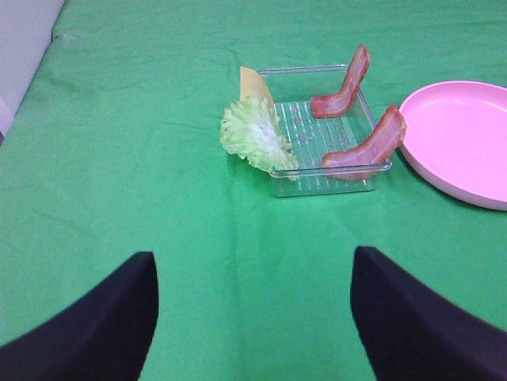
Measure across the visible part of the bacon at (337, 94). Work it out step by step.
True span ≈ 10.1 cm
Endpoints: (318, 117), (370, 58)
Apparent span = √((370 − 318)² + (117 − 58)²) = 79 px
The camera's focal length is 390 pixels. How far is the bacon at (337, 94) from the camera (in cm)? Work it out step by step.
Depth = focal length × true span / apparent span = 390 × 10.1 / 79 = 49.9 cm
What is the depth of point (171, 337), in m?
0.348
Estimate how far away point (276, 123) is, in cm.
48.6
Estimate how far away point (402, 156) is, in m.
0.492
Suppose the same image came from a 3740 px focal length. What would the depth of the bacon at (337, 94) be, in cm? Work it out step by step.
Depth = focal length × true span / apparent span = 3740 × 10.1 / 79 = 478.2 cm
